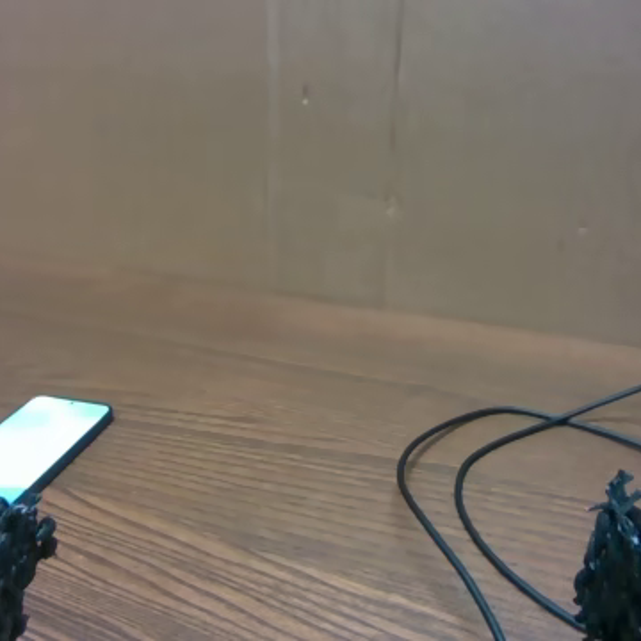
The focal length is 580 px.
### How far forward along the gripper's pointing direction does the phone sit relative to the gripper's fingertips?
10.0 inches

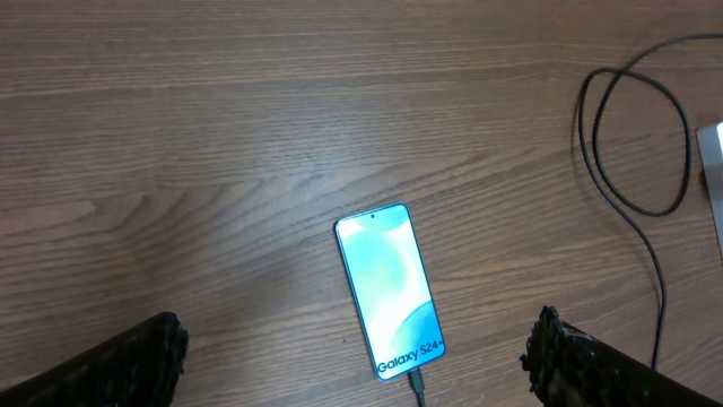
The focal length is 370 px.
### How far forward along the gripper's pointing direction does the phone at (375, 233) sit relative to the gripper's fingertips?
9.2 inches

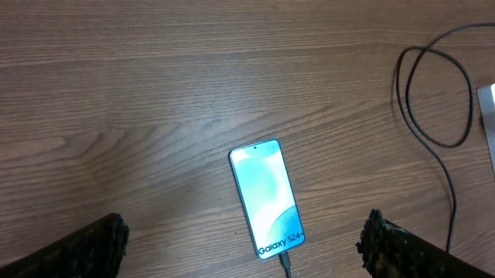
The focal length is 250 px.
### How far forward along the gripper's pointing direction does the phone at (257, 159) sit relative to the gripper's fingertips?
9.2 inches

